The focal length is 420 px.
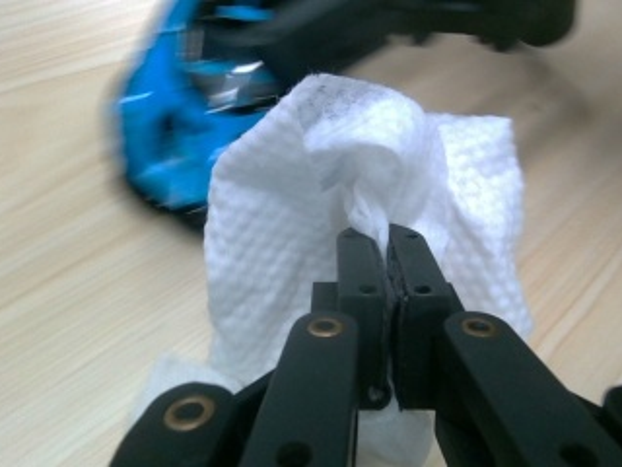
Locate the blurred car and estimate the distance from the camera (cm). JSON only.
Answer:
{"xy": [166, 127], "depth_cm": 13.1}

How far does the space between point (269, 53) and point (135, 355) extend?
89mm

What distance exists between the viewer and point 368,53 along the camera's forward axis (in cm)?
11.4

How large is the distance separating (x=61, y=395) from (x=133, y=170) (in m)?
0.065

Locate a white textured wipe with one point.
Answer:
(313, 195)

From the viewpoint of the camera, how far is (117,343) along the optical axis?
11.9 centimetres

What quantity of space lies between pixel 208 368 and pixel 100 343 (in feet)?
0.103

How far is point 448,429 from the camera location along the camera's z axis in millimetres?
69

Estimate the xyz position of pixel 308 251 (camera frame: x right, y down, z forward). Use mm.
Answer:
(-1, 4, 96)

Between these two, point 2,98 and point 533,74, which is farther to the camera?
point 533,74

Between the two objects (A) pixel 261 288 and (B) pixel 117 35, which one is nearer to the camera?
(A) pixel 261 288

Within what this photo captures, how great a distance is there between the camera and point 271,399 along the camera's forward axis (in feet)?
0.175

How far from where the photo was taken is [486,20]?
9.5 centimetres

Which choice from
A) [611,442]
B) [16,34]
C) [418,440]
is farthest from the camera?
[16,34]

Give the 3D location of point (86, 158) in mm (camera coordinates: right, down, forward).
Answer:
(-75, -25, 145)

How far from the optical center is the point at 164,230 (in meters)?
0.136

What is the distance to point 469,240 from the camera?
0.095 metres

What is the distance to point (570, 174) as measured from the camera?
0.166 meters

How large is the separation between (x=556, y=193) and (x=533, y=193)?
0.010 metres
